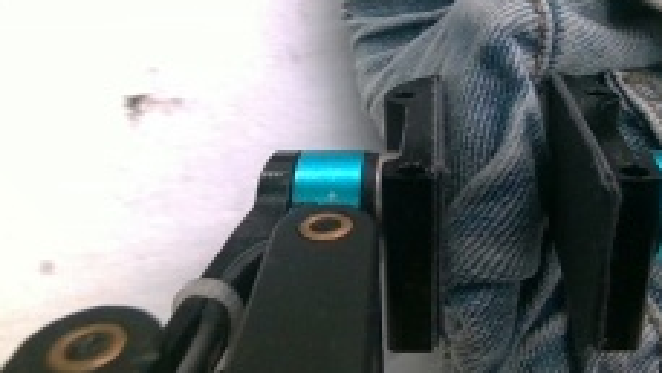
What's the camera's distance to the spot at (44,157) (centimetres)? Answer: 15.5 cm.
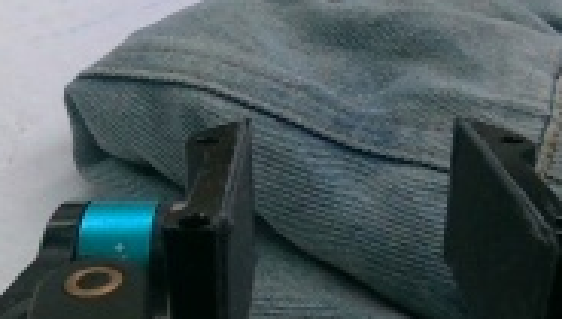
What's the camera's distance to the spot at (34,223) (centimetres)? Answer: 17.2 cm.
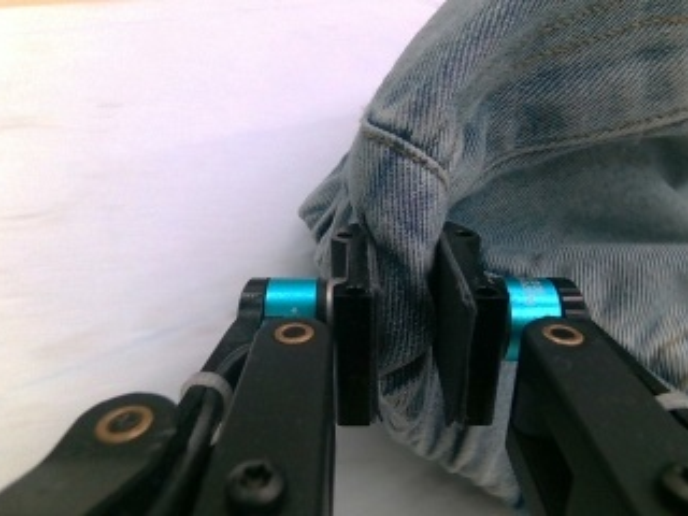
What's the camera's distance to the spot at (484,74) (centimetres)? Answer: 10.2 cm.
